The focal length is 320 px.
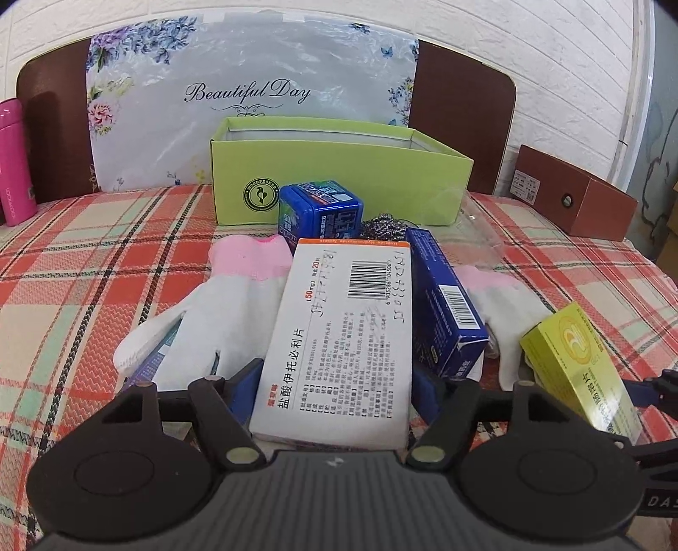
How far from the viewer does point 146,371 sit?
13.4cm

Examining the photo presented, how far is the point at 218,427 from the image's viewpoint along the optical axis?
68 mm

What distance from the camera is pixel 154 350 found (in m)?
0.148

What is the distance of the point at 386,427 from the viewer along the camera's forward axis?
0.380 feet

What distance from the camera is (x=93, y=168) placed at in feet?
1.135

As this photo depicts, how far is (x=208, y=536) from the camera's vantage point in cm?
3.6

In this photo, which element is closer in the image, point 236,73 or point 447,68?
point 236,73

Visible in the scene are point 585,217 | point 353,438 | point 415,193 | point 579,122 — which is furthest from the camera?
point 579,122

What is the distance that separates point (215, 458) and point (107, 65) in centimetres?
48.9

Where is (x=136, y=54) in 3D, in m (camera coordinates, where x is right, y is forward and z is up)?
(-0.266, 0.271, 0.311)

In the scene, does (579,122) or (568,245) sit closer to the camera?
(568,245)

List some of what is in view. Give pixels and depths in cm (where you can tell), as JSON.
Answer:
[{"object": "brown box", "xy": [580, 203], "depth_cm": 38.5}, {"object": "blue tin", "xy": [322, 212], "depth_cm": 23.6}, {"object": "white medicine box", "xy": [343, 339], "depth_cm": 13.7}, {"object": "steel scourer", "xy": [381, 226], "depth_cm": 25.6}, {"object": "open lime-green box", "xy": [402, 176], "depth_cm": 30.5}, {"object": "pink bottle", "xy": [15, 169]}]

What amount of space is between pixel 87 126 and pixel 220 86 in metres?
0.212

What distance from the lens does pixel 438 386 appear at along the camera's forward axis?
10.4cm

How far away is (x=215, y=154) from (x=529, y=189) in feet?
1.761

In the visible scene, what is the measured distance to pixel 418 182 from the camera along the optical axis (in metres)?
0.312

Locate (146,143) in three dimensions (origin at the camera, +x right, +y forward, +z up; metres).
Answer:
(-0.266, 0.355, 0.202)
